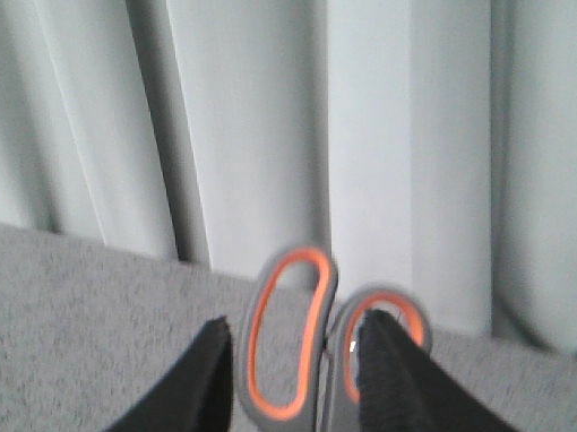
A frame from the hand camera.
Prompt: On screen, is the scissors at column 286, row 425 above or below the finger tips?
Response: Below.

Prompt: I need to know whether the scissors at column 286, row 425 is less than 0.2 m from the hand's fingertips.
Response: Yes.

